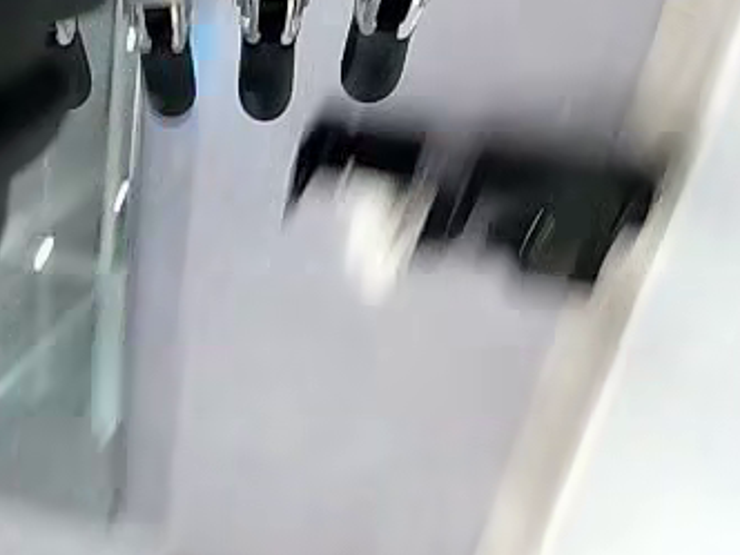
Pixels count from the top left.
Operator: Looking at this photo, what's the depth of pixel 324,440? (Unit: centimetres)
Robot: 54.1 centimetres
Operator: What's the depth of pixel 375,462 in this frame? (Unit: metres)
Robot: 0.544 metres
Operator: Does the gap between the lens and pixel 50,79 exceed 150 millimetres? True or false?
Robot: False
